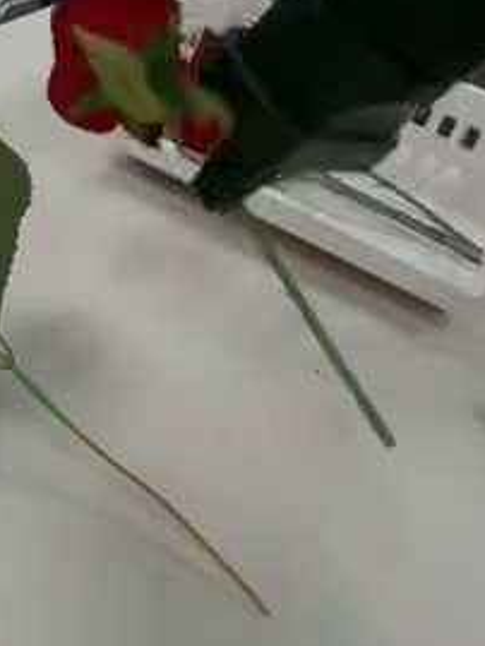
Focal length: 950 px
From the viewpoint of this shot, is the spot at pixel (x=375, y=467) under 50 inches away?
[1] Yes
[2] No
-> 1
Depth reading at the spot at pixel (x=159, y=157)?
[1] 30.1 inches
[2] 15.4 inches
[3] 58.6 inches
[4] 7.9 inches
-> 1
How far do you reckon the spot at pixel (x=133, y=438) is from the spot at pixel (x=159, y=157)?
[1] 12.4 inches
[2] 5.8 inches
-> 1
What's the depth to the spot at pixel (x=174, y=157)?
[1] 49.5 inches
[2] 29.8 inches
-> 2
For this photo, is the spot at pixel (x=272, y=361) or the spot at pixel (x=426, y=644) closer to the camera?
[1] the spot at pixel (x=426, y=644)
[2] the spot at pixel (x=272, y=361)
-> 1
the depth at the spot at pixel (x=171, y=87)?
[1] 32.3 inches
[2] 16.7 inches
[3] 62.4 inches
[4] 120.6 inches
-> 2
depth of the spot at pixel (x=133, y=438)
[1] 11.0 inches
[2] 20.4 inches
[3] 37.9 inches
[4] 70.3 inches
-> 2
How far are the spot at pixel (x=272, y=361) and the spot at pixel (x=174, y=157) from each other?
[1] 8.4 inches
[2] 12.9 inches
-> 1
